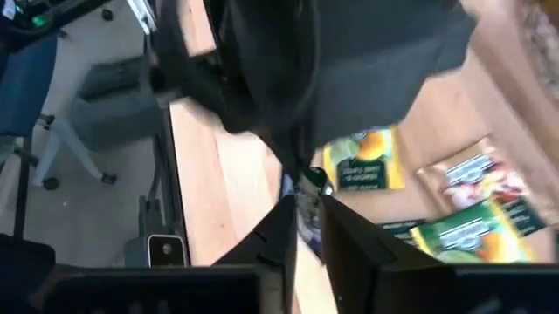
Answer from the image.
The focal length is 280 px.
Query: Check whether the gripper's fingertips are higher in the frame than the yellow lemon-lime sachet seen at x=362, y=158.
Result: no
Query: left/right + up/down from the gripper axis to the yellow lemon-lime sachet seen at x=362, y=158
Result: 2.3 inches right, 1.3 inches down
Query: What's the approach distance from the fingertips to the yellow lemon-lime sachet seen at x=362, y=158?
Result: 5.5 inches
